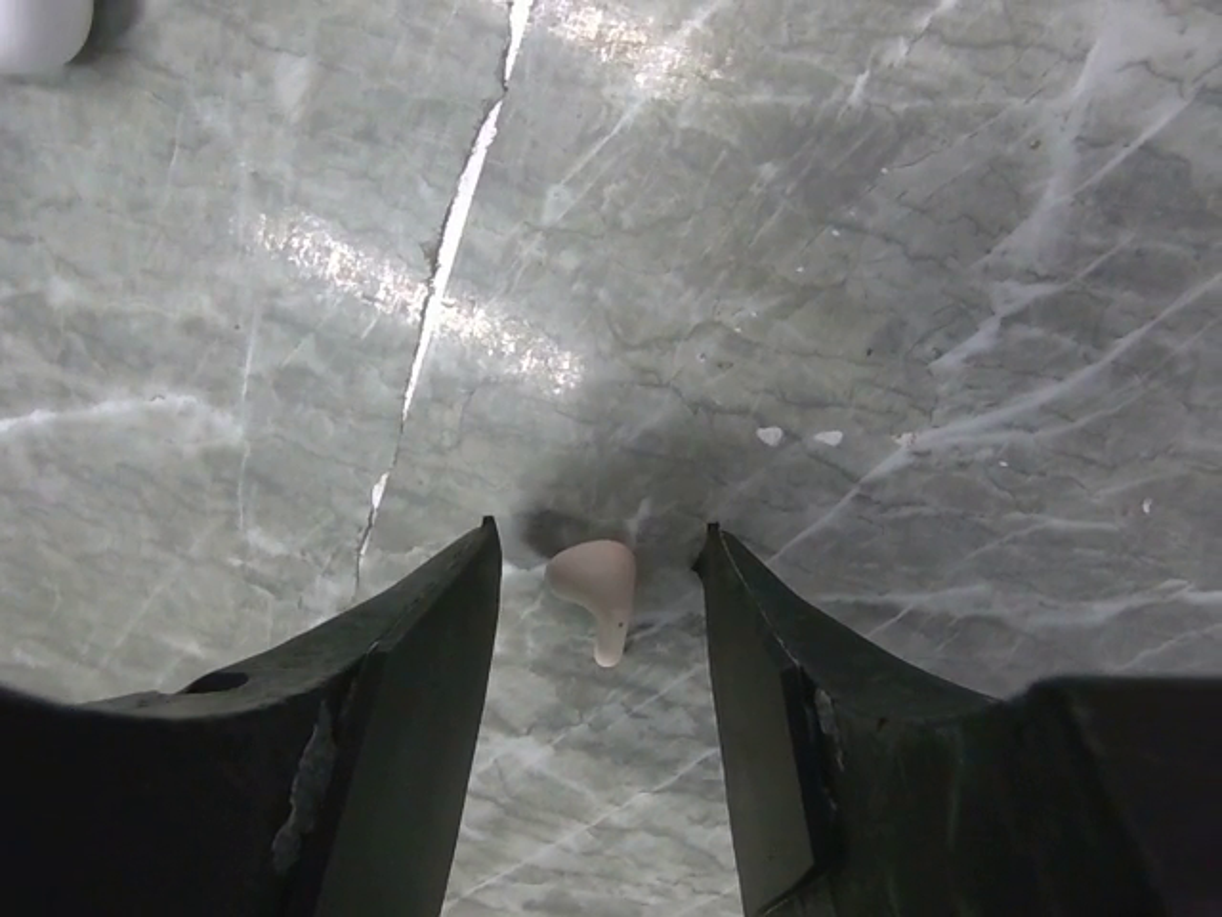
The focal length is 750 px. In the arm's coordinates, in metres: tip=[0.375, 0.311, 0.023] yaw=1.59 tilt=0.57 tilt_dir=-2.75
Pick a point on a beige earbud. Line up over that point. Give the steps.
Beige earbud: pixel (592, 574)
Spot straight below the gripper: (607, 533)
Gap right in the image: about -0.002 m
Gap up in the image: about -0.007 m
Image right, in the arm's axes = (cos(yaw), sin(yaw)) = (cos(1.59), sin(1.59)) = (-0.019, 1.000)
Image up, in the arm's axes = (-sin(yaw), cos(yaw)) = (-1.000, -0.019)
Move = gap right * image right + gap up * image up = -0.002 * (-0.019, 1.000) + (-0.007) * (-1.000, -0.019) = (0.007, -0.002) m
Goal = tip + move = (0.375, 0.311) + (0.007, -0.002) = (0.382, 0.309) m
Length of the move = sqrt(0.007^2 + (-0.002)^2) = 0.007 m
Lined up before moving (within 0.02 m)? 0.007 < 0.02, so yes
